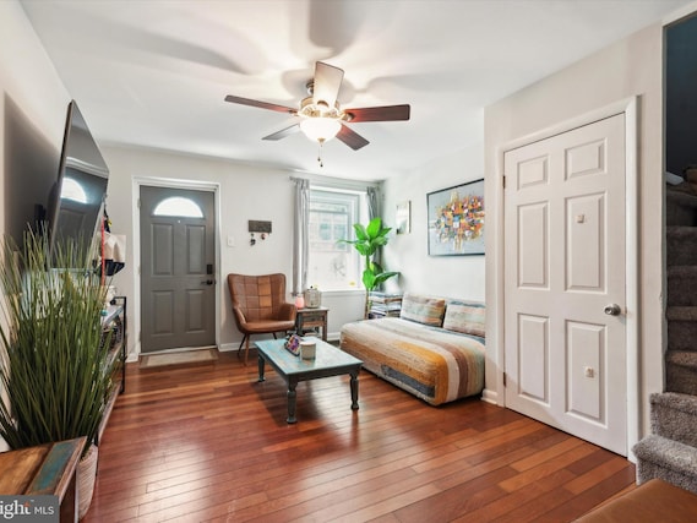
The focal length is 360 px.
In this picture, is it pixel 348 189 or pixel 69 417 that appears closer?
pixel 69 417

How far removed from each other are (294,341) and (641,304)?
2.51 meters

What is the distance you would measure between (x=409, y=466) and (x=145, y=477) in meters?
1.45

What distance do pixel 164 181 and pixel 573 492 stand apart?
4.84 m

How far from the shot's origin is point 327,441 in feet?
7.62

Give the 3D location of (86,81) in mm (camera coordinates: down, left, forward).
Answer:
(-1304, 1889, 2681)

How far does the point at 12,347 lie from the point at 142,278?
323 cm

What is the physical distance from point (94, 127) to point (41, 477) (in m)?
3.50

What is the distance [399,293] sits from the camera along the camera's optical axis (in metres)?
5.18

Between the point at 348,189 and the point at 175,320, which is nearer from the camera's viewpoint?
the point at 175,320

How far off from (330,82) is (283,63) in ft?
1.29

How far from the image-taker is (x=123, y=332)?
10.4 feet

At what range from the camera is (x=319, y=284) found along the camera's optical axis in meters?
5.48

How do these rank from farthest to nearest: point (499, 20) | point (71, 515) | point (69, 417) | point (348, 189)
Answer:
point (348, 189), point (499, 20), point (69, 417), point (71, 515)

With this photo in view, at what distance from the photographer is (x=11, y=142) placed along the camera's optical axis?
1.85 meters

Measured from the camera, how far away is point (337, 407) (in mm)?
2877

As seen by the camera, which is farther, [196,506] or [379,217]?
[379,217]

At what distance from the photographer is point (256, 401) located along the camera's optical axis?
3021 millimetres

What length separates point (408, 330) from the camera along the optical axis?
378 centimetres

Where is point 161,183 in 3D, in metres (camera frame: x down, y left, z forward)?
(-0.96, 2.28, 4.48)

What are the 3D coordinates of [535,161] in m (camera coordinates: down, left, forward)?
(-0.73, -1.37, 2.52)

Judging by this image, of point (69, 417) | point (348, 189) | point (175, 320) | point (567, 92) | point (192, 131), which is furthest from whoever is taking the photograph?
point (348, 189)

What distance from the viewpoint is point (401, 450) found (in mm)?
2187
